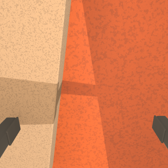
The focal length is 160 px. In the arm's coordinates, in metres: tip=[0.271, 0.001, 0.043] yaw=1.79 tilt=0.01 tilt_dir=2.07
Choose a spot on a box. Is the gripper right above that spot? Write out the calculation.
Box: at (3, 76)
Going straight down, the gripper lands at: (86, 96)
Error right in the image: about -0.053 m
Error up in the image: about 0.030 m
Image right, in the arm's axes = (cos(yaw), sin(yaw)) = (cos(1.79), sin(1.79)) = (-0.217, 0.976)
Image up, in the arm's axes = (-sin(yaw), cos(yaw)) = (-0.976, -0.217)
Move = error right * image right + error up * image up = -0.053 * (-0.217, 0.976) + 0.030 * (-0.976, -0.217) = (-0.018, -0.058) m
Target = tip + move = (0.271, 0.001) + (-0.018, -0.058) = (0.253, -0.057) m
Length of the move = sqrt((-0.018)^2 + (-0.058)^2) = 0.061 m
Lined up (within 0.02 m)? 0.061 >= 0.02, so no
